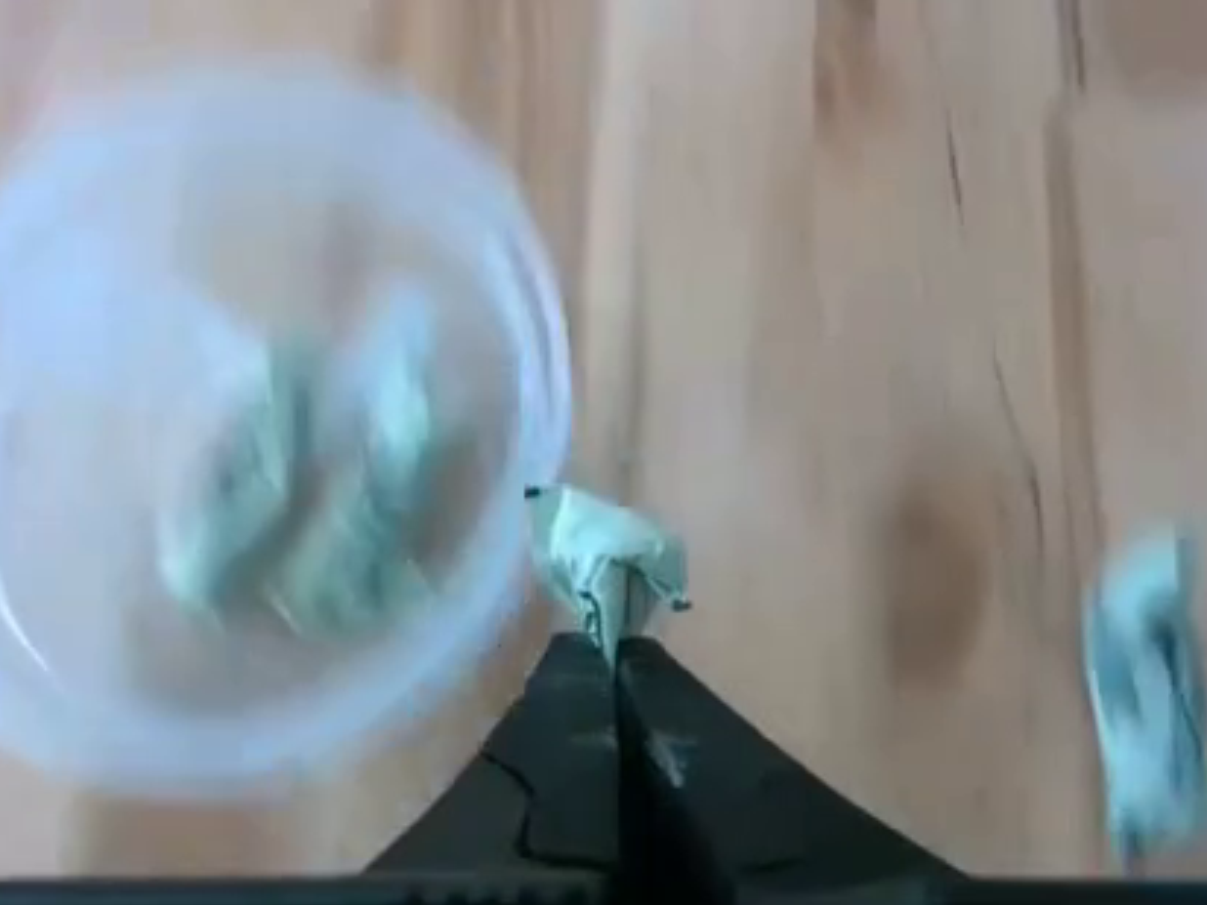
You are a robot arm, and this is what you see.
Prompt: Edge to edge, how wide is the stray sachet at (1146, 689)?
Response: 0.7 in

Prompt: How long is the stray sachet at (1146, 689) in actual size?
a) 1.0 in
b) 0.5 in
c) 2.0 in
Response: c

